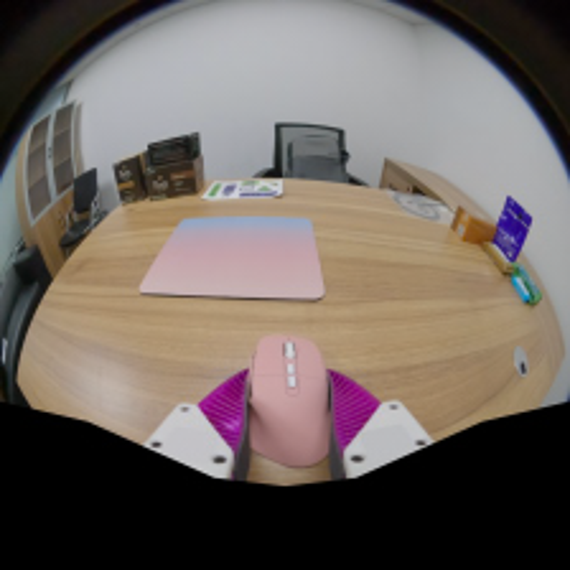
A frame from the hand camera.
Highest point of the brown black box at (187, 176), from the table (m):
0.09
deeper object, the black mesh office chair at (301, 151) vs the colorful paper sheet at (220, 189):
black mesh office chair
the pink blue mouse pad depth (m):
0.33
